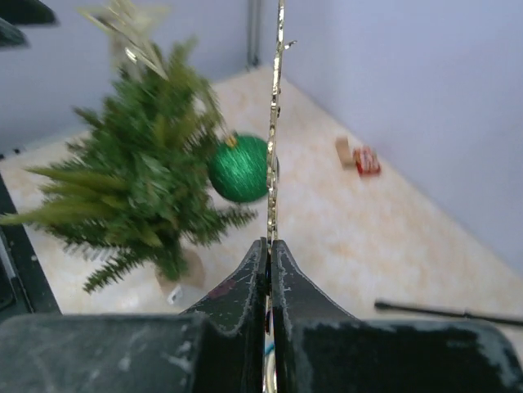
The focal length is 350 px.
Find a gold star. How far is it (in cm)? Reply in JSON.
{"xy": [128, 20], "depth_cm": 28.4}
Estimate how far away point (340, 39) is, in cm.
77.9
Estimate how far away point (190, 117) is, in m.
0.34
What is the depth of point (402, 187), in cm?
78.0
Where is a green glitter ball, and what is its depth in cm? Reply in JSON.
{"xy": [237, 171], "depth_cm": 35.7}
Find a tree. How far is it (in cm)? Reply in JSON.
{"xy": [128, 202], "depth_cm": 34.3}
